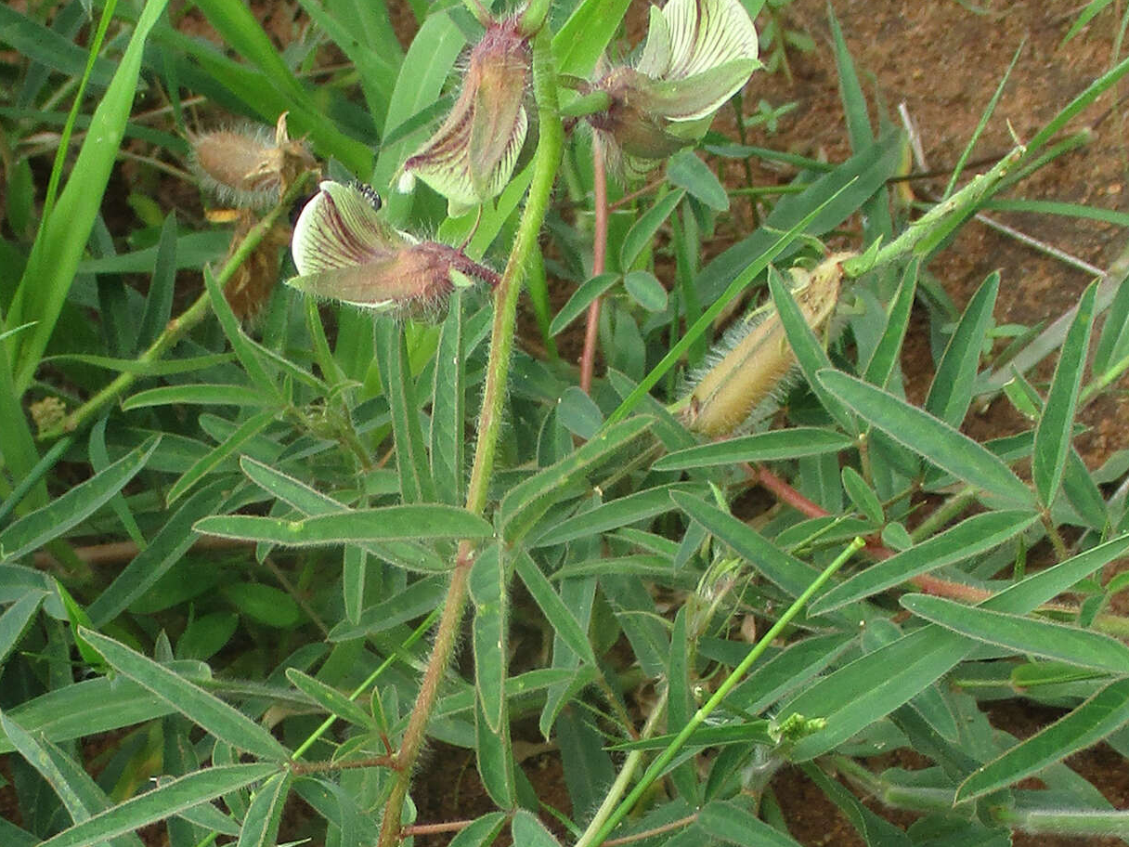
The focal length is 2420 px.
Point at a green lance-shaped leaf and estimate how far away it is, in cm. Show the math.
Position in the image: (928, 439)
Edges: (818, 374), (1035, 504)
Apparent span = sqrt((1035 - 818)**2 + (504 - 374)**2) = 253 px
Real span ~ 3.8 cm
Depth = focal length * real span / apparent span = 2420 * 3.8 / 253 = 36.3 cm
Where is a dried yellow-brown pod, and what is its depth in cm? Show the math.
Position in the image: (758, 359)
Edges: (694, 430), (843, 254)
Apparent span = sqrt((843 - 694)**2 + (430 - 254)**2) = 231 px
Real span ~ 3.7 cm
Depth = focal length * real span / apparent span = 2420 * 3.7 / 231 = 38.8 cm
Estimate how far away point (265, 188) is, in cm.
43.9
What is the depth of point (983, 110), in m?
0.514
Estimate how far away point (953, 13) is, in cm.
53.3
